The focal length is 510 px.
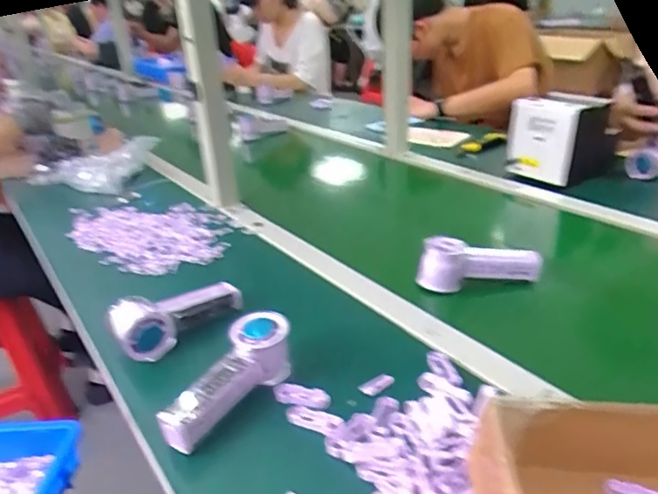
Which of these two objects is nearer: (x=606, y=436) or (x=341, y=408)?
(x=606, y=436)

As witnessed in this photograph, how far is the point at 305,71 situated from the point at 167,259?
1.184m

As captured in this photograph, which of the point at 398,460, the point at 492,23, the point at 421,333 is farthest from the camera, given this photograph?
the point at 492,23

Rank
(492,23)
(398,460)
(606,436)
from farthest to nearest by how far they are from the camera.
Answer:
1. (492,23)
2. (398,460)
3. (606,436)

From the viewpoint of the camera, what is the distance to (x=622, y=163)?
943mm

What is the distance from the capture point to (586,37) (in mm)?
2515

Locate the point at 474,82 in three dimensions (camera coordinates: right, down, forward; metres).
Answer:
(0.407, -0.460, 1.430)

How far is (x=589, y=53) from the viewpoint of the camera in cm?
251.5

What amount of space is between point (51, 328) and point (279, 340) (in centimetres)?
124.2

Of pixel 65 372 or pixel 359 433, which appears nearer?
pixel 359 433

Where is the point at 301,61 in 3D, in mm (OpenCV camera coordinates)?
(-96, -649, 1788)

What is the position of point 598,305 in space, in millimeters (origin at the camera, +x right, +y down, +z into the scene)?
(544, 119, 1032)

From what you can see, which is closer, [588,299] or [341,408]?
[341,408]

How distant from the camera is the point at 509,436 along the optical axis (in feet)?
1.158

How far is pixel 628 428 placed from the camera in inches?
13.94

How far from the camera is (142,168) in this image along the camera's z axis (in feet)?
3.674

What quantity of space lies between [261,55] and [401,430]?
204.2 centimetres

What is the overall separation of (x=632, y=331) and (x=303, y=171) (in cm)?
103.6

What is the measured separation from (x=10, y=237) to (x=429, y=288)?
3.023 ft

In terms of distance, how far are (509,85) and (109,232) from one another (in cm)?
101.1

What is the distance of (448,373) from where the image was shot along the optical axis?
0.517 metres

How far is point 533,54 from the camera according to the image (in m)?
1.362

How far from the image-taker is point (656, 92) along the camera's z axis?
906 mm
